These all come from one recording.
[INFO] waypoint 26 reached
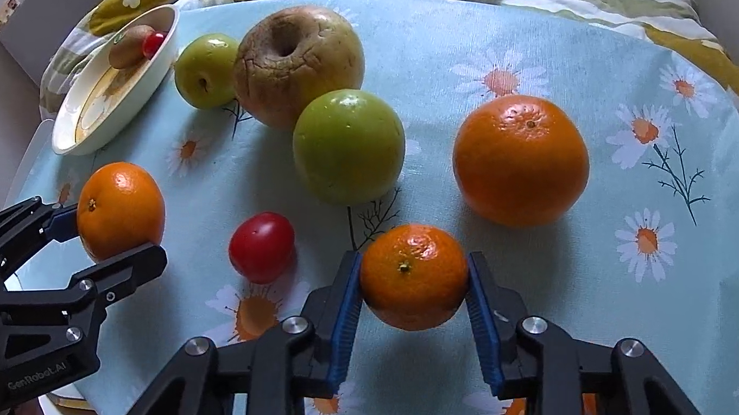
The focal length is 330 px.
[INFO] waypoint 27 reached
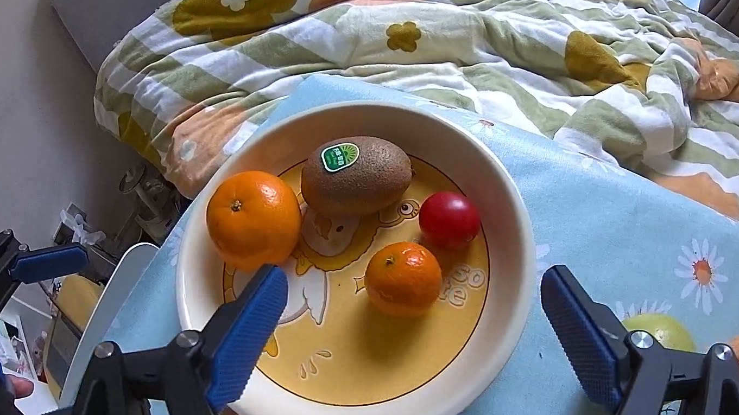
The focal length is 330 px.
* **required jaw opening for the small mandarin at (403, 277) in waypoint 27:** 36 mm
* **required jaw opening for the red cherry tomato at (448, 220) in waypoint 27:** 32 mm
